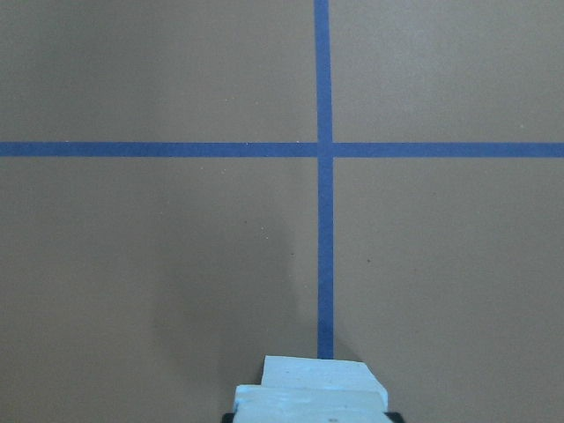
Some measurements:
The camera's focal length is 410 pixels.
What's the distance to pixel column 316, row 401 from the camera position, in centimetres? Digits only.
17.1
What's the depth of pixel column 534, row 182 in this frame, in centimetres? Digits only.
27.1
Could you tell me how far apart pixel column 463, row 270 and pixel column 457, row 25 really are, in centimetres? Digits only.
16.8
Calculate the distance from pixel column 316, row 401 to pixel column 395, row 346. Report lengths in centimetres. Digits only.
10.6
